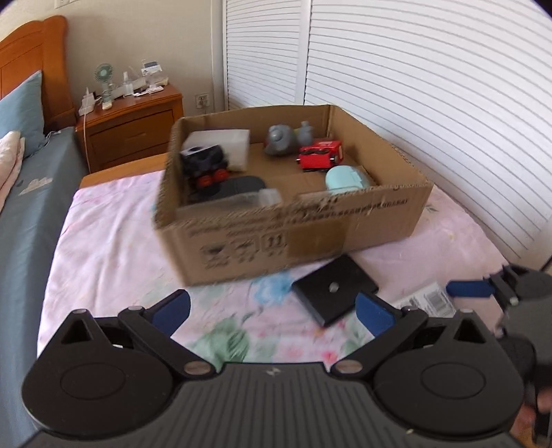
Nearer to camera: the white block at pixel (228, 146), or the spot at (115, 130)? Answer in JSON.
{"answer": "white block at pixel (228, 146)"}
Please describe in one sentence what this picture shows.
The picture shows black gripper parts in front of a surface with a pale patterned cover, on which stands an open brown box of assorted small items, with a wooden bedside cabinet and white slatted panels in the background.
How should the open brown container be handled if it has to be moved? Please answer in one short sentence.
It should be kept level and supported on both sides so that its loose contents do not spill.
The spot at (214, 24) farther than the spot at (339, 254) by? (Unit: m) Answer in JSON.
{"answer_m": 0.781}
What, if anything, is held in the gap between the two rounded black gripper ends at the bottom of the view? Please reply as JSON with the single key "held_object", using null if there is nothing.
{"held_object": null}
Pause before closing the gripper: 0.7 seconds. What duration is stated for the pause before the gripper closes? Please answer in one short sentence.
The stated pause is 0.7 seconds.
